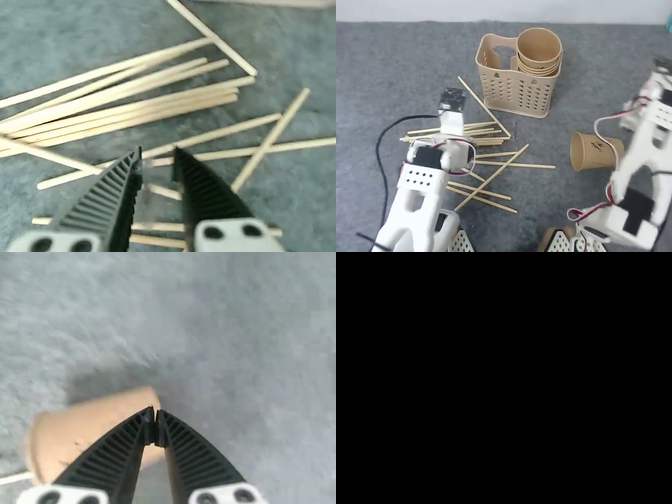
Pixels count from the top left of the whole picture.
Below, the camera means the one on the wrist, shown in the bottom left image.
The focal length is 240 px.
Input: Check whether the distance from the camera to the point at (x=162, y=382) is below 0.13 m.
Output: no
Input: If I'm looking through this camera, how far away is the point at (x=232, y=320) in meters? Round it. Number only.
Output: 0.20
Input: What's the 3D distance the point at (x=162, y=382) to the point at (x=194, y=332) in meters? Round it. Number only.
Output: 0.05
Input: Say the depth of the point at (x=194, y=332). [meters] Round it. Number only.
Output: 0.20
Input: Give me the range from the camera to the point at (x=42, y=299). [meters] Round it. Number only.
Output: 0.19
